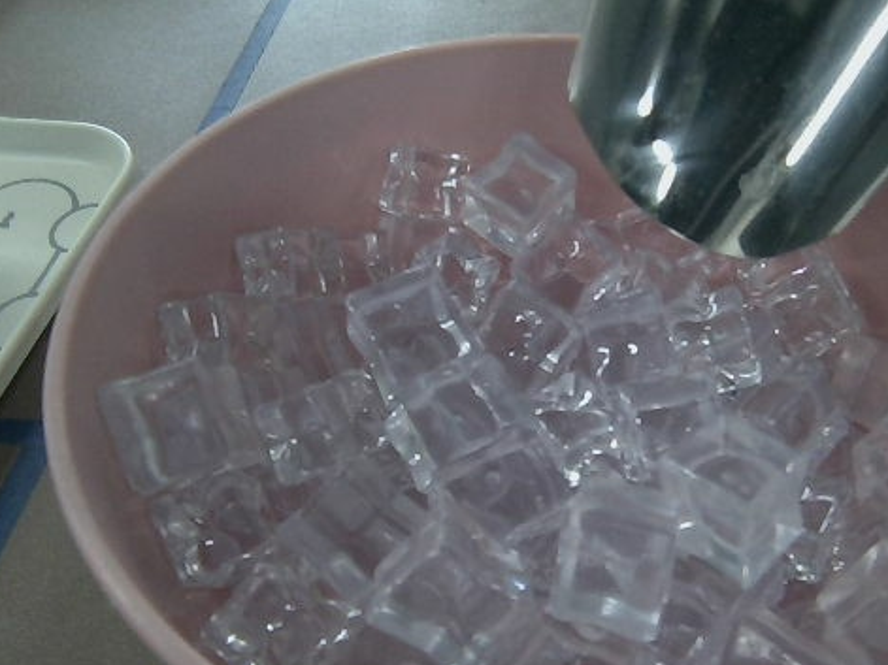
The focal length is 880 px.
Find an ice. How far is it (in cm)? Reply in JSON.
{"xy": [519, 200], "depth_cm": 23.8}
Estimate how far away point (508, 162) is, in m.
0.24
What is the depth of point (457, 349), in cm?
20.1
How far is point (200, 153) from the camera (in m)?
0.20
